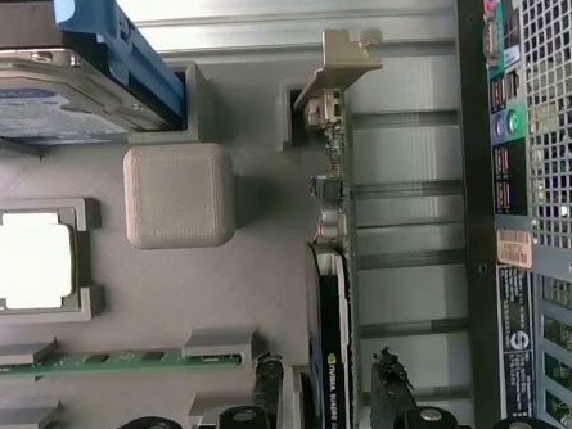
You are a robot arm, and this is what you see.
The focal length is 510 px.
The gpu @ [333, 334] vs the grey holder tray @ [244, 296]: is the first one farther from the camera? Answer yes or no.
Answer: no
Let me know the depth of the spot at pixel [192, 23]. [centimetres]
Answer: The camera is 28.5 cm from the spot at pixel [192, 23].
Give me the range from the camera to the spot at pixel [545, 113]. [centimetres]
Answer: I'd estimate 21.0 cm.
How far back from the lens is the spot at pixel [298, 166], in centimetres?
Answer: The camera is 28.0 cm from the spot at pixel [298, 166].
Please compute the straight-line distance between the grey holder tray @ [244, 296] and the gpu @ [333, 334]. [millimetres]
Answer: Looks like 88 mm.
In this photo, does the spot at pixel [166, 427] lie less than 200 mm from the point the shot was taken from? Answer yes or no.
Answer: yes
